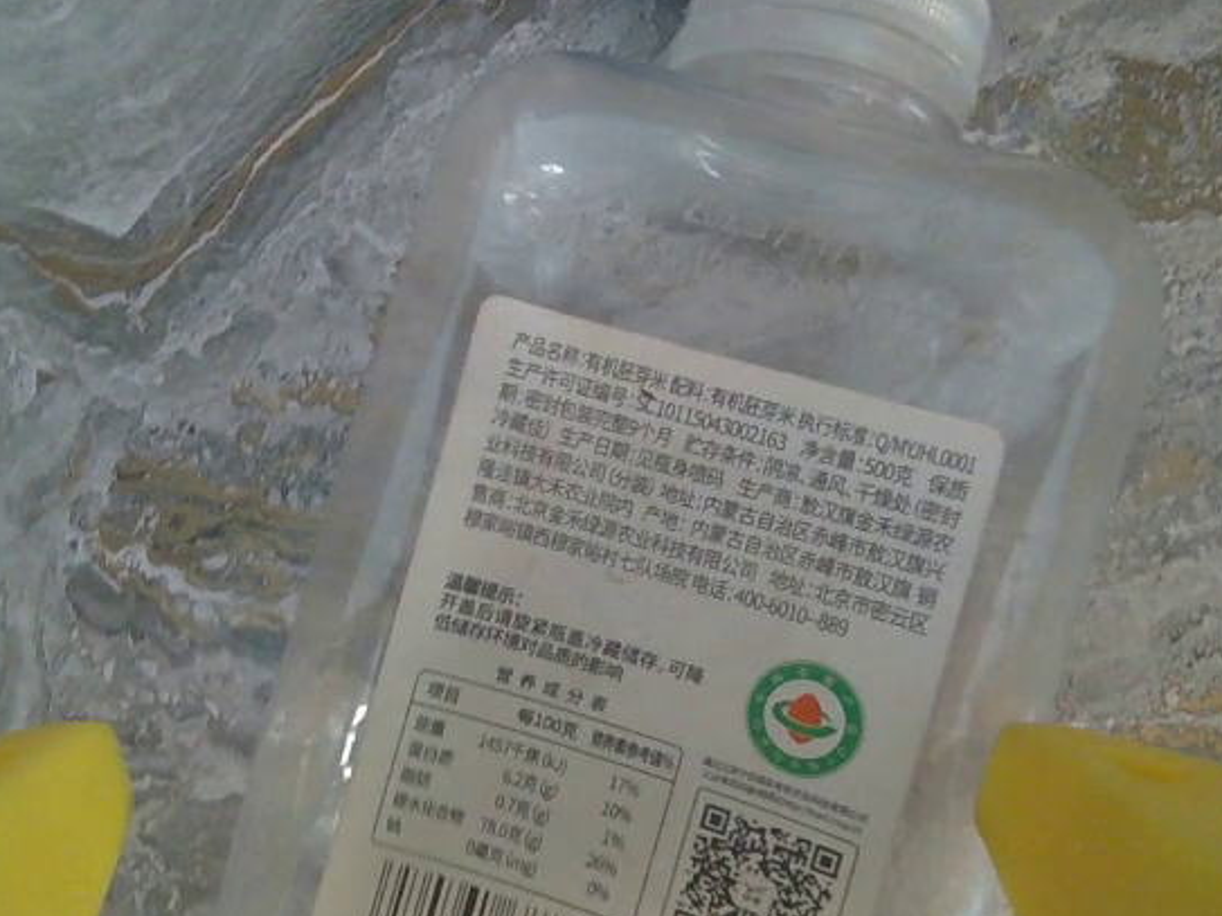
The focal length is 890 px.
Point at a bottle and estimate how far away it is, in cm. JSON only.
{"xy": [743, 430], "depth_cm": 9.8}
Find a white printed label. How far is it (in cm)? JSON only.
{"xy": [694, 563], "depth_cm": 9.9}
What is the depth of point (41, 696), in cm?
16.8
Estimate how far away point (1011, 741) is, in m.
0.089
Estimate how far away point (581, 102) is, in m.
0.101
